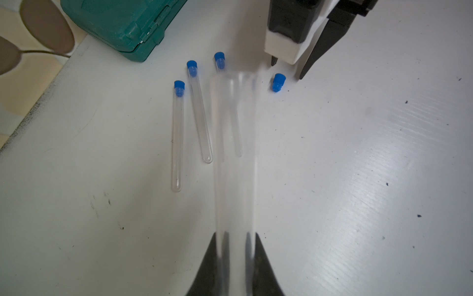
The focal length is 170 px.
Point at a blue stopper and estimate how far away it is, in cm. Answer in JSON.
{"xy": [279, 78], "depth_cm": 23.5}
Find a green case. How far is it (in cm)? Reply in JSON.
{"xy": [128, 24], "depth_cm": 25.4}
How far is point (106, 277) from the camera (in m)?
0.224
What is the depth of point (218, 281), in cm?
6.1
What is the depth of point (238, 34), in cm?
27.8
